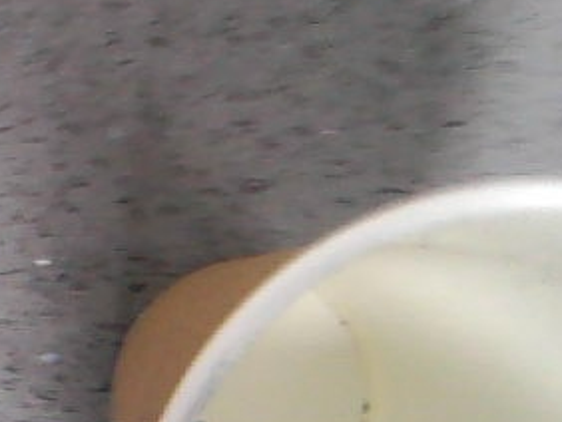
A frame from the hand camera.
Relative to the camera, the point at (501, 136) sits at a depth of 0.248 metres.
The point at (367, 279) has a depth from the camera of 0.196 metres.
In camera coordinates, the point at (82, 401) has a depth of 0.227 metres.
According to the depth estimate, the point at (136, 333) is 0.227 metres from the camera.
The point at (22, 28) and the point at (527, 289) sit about 0.140 metres from each other.
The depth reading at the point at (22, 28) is 0.232 metres.
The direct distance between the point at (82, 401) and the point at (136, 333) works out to 0.021 metres.
